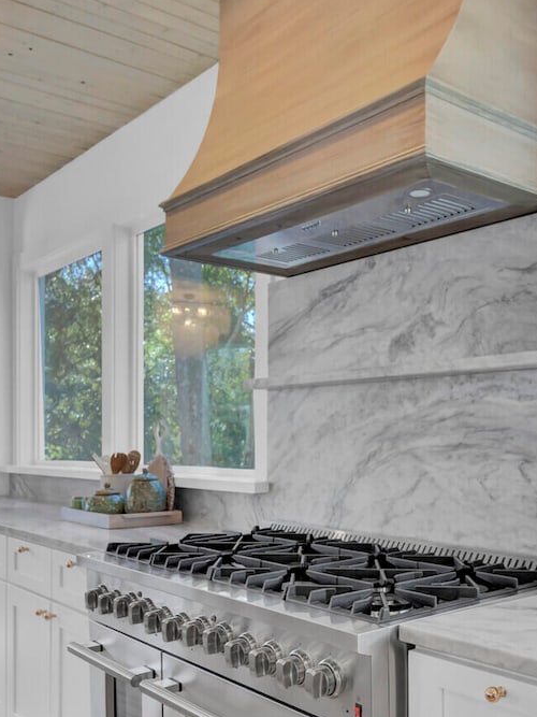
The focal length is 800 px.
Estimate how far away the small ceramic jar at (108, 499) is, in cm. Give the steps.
Edges: (87, 501), (125, 505)
Real size ≈ 14.9 cm
Apparent size = sqrt((125 - 87)^2 + (505 - 501)^2) = 38 px
Distance = focal length * real size / apparent size = 800 * 14.9 / 38 = 313.7 cm
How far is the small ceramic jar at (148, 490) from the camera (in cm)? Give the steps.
Edges: (145, 468), (145, 512)
Real size ≈ 17.5 cm
Apparent size = 512 - 468 = 44 px
Distance = focal length * real size / apparent size = 800 * 17.5 / 44 = 318.2 cm
